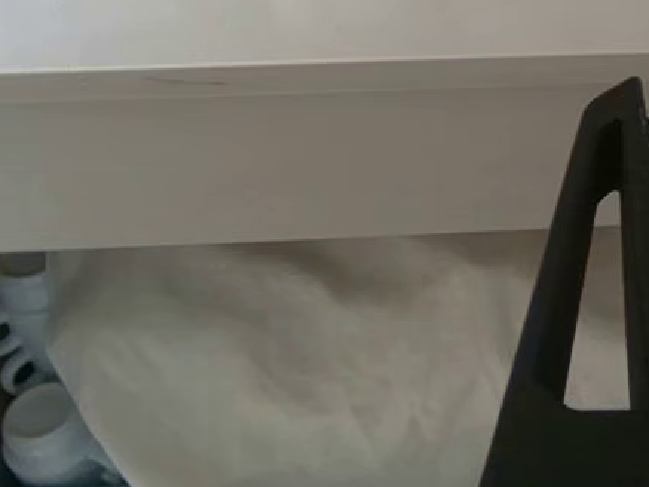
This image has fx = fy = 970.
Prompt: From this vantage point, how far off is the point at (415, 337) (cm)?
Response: 67.0

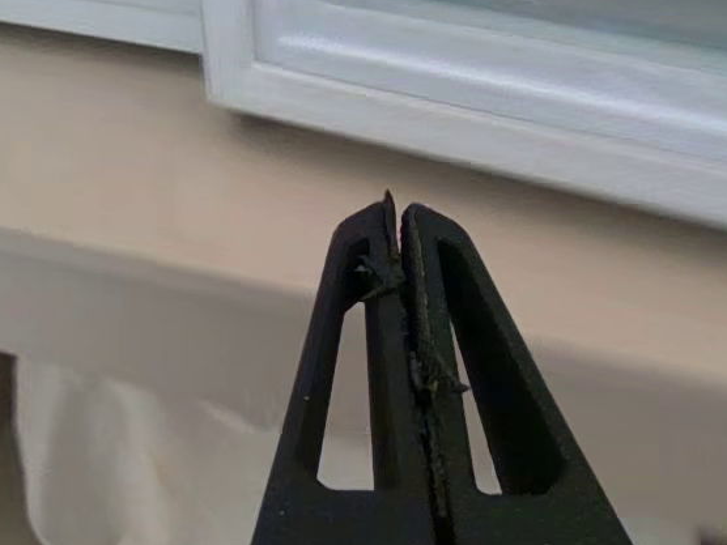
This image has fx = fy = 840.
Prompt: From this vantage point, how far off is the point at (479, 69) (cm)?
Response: 32.7

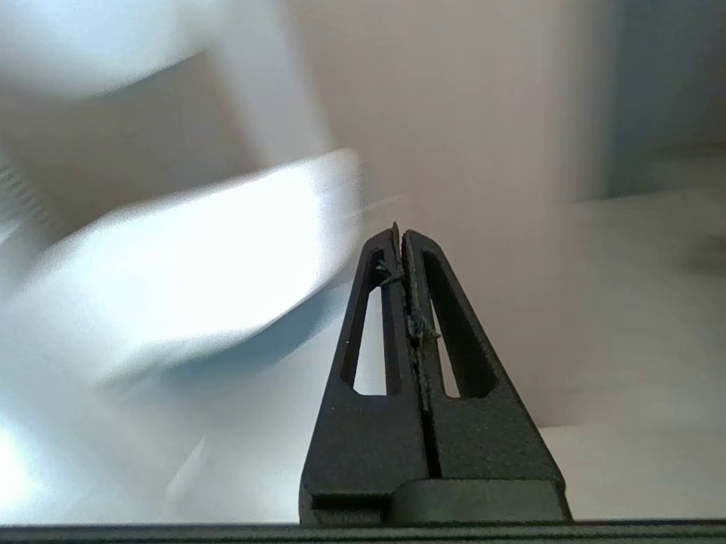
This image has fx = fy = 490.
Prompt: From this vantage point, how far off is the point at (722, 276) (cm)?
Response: 159.9

